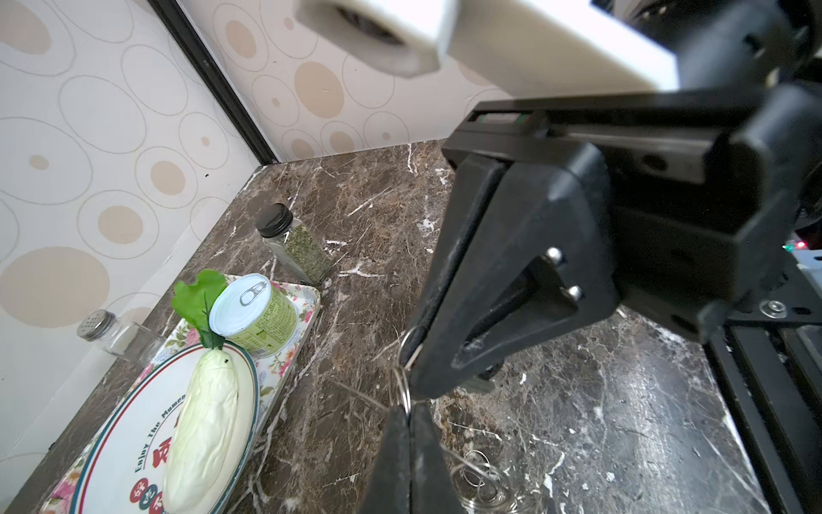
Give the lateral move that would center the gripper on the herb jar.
Left: 5.4 in.
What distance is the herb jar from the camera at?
About 14.0 in.
